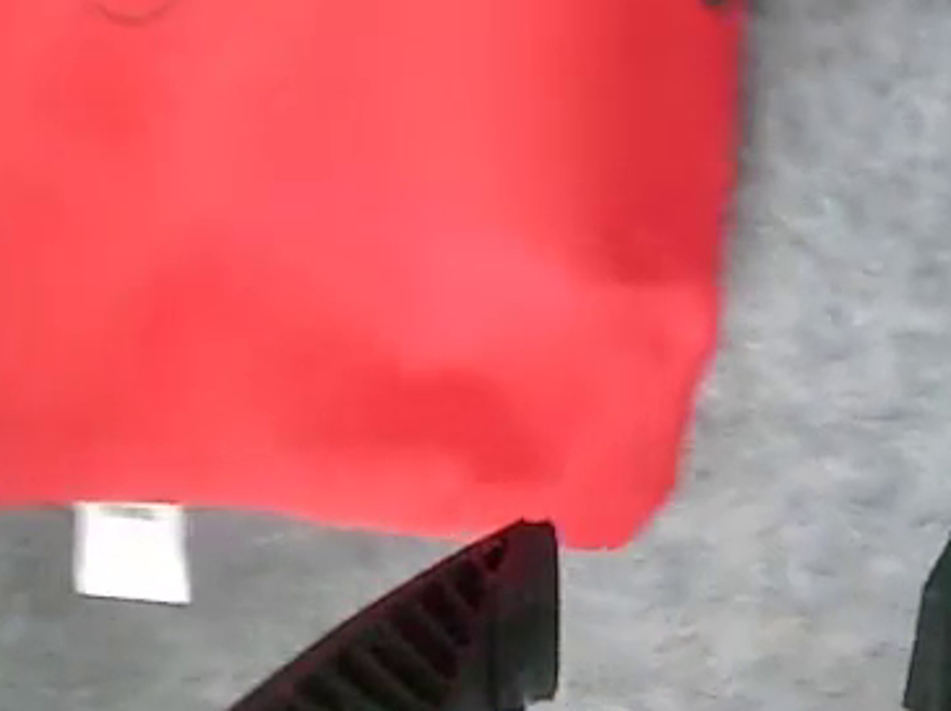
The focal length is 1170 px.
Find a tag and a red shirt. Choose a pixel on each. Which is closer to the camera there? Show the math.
Tag: pixel (128, 550), depth ≈ 19.9 cm
Red shirt: pixel (246, 136), depth ≈ 16.4 cm
Comparison: 16.4 < 19.9
Closer to the camera: red shirt
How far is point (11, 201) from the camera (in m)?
0.17
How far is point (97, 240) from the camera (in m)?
0.17
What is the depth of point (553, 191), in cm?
16.6
